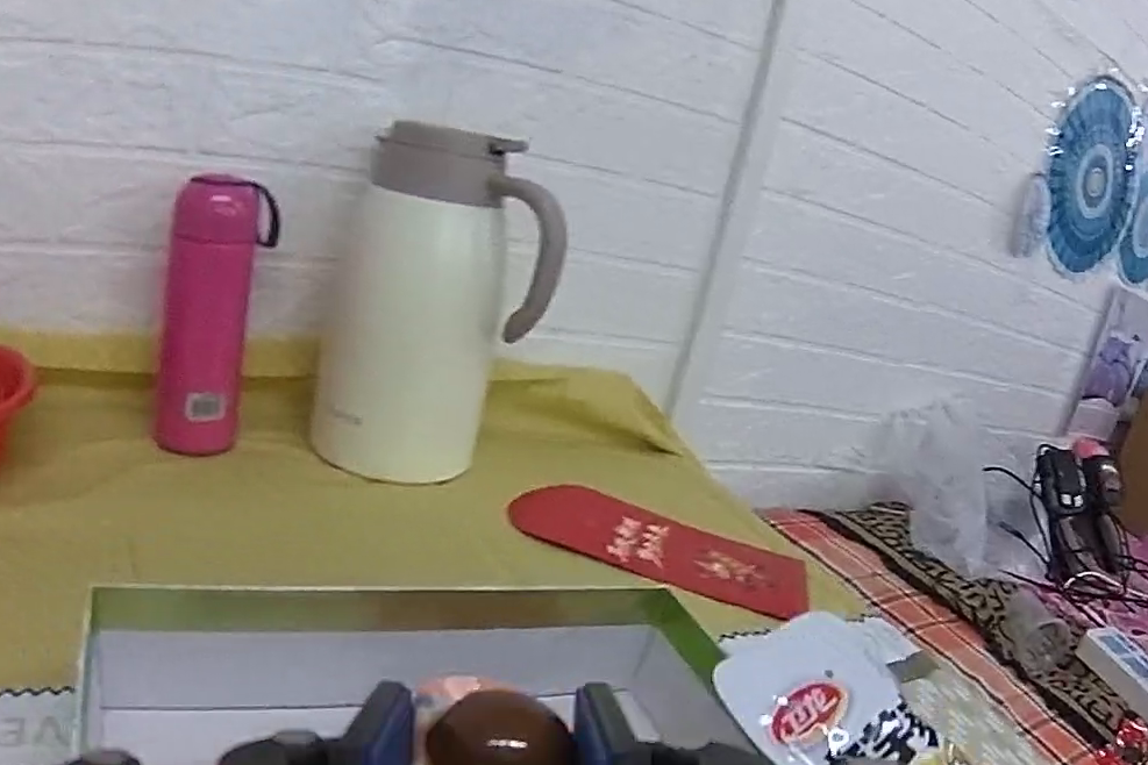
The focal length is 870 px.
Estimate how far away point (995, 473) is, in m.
1.001
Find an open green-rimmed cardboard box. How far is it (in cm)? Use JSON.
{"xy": [375, 608], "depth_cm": 37.8}
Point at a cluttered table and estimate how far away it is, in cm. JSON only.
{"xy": [1132, 602], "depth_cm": 95.0}
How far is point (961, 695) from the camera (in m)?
0.527
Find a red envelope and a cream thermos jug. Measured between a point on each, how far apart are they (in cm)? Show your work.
Red envelope: at (654, 550), depth: about 62.8 cm
Cream thermos jug: at (423, 300), depth: about 59.6 cm
Offset in the image plane: about 24.2 cm
Depth offset = 62.8 - 59.6 = 3.2 cm
Straight-line distance = sqrt(offset in the image plane^2 + depth offset^2) = sqrt(24.2^2 + 3.2^2) = 24.4 cm
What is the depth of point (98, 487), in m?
0.528
